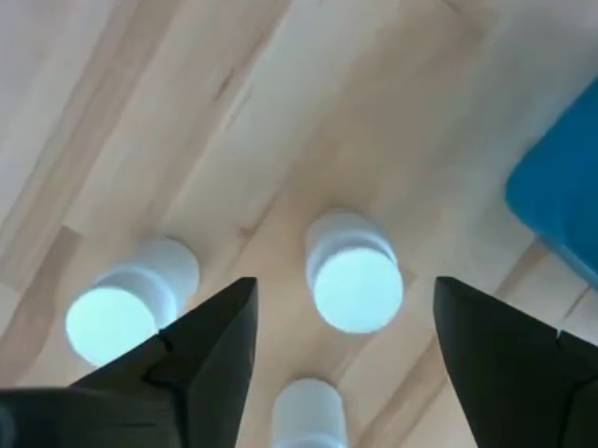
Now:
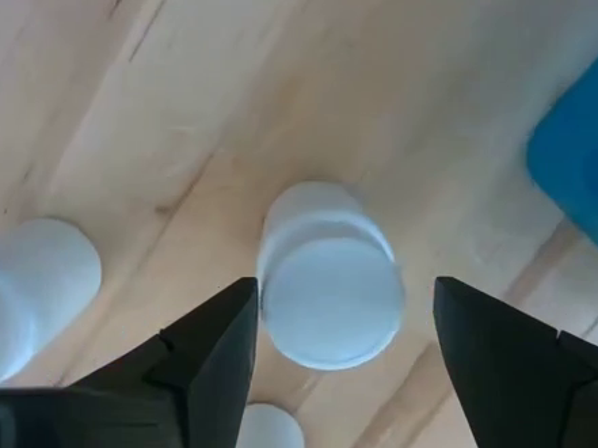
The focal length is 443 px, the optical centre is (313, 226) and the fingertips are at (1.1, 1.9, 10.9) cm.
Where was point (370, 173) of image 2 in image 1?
[387, 203]
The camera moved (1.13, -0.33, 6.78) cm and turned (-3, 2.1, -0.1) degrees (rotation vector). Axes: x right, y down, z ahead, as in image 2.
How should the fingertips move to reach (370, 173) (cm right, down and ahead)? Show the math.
Match in image 1: (387, 203)
Lens distortion: small
With the camera's turn undone = (387, 203) rotated by (3, -2.1, 0.1) degrees = (371, 180)
Shift in y = 180 - 173 = 7 px, too small to triangulate
Depth by eye ≈ 16.8 cm
Right of the camera = (x - centre x) · depth / focal length = (370 - 313) · 16.8 / 443 = 2.2 cm
Down from the camera = (y - centre y) · depth / focal length = (173 - 226) · 16.8 / 443 = -2.0 cm
From the fingertips = (right, down, depth) - fingertips = (2.2, -2.0, 16.8) - (1.1, 1.9, 10.9) = (1.1, -3.9, 5.9) cm
If I closed now, would that point be between the fingertips? no
